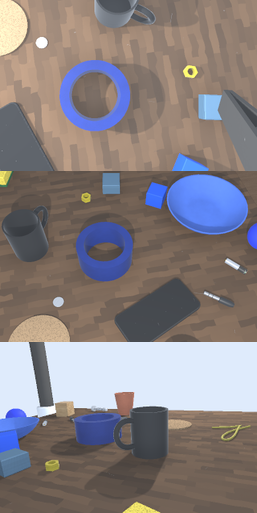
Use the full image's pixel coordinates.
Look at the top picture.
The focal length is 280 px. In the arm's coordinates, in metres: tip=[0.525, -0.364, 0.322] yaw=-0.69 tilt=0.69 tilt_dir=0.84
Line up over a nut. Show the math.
Nut: at (192, 69)
Going straight down, the gripper lands at: (94, 96)
Gap right in the image ≈ 0.164 m
Gap up in the image ≈ 0.046 m
Image right, in the arm's axes = (cos(yaw), sin(yaw)) = (cos(-0.69), sin(-0.69)) = (0.771, -0.637)
Image up, in the arm's axes = (-sin(yaw), cos(yaw)) = (0.637, 0.771)
Move = gap right × image right + gap up × image up = 0.164 × (0.771, -0.637) + 0.046 × (0.637, 0.771) = (0.156, -0.069) m
New position = tip + move = (0.525, -0.364) + (0.156, -0.069) = (0.681, -0.433) m
Distance to move = √(0.156² + (-0.069)²) = 0.171 m
Lined up before moving (within 0.02 m)? 0.171 ≥ 0.02, so no
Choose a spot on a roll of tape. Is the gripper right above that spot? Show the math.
Roll of tape: at (122, 95)
Going straight down, the gripper lands at: (94, 96)
Gap right in the image ≈ 0.040 m
Gap up in the image ≈ 0.002 m
Image right, in the arm's axes = (cos(yaw), sin(yaw)) = (cos(-0.69), sin(-0.69)) = (0.771, -0.637)
Image up, in the arm's axes = (-sin(yaw), cos(yaw)) = (0.637, 0.771)
Move = gap right × image right + gap up × image up = 0.040 × (0.771, -0.637) + 0.002 × (0.637, 0.771) = (0.032, -0.024) m
New position = tip + move = (0.525, -0.364) + (0.032, -0.024) = (0.557, -0.388) m
Distance to move = √(0.032² + (-0.024)²) = 0.040 m
Lined up (within 0.02 m)? 0.040 ≥ 0.02, so no
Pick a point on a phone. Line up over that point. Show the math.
Phone: at (14, 142)
Going straight down, the gripper lands at: (94, 96)
Gap right in the image ≈ -0.126 m
Gap up in the image ≈ -0.073 m
Image right, in the arm's axes = (cos(yaw), sin(yaw)) = (cos(-0.69), sin(-0.69)) = (0.771, -0.637)
Image up, in the arm's axes = (-sin(yaw), cos(yaw)) = (0.637, 0.771)
Move = gap right × image right + gap up × image up = -0.126 × (0.771, -0.637) + (-0.073) × (0.637, 0.771) = (-0.144, 0.024) m
New position = tip + move = (0.525, -0.364) + (-0.144, 0.024) = (0.381, -0.340) m
Distance to move = √((-0.144)² + 0.024²) = 0.146 m
Lined up before moving (within 0.02 m)? 0.146 ≥ 0.02, so no
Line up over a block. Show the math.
Block: at (188, 166)
Going straight down, the gripper lands at: (94, 96)
Gap right in the image ≈ 0.140 m
Gap up in the image ≈ -0.104 m
Image right, in the arm's axes = (cos(yaw), sin(yaw)) = (cos(-0.69), sin(-0.69)) = (0.771, -0.637)
Image up, in the arm's axes = (-sin(yaw), cos(yaw)) = (0.637, 0.771)
Move = gap right × image right + gap up × image up = 0.140 × (0.771, -0.637) + (-0.104) × (0.637, 0.771) = (0.042, -0.169) m
New position = tip + move = (0.525, -0.364) + (0.042, -0.169) = (0.567, -0.533) m
Distance to move = √(0.042² + (-0.169)²) = 0.174 m
Lined up before moving (within 0.02 m)? 0.174 ≥ 0.02, so no
